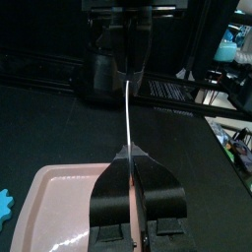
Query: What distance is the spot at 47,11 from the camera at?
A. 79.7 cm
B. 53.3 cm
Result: B
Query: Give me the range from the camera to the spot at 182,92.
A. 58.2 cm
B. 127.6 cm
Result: A
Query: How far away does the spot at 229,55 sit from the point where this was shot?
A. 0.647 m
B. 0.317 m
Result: A
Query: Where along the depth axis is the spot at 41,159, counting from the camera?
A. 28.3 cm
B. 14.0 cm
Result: A
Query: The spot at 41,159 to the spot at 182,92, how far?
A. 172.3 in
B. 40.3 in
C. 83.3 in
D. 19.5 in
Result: D
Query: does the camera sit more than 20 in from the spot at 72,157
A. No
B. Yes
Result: A
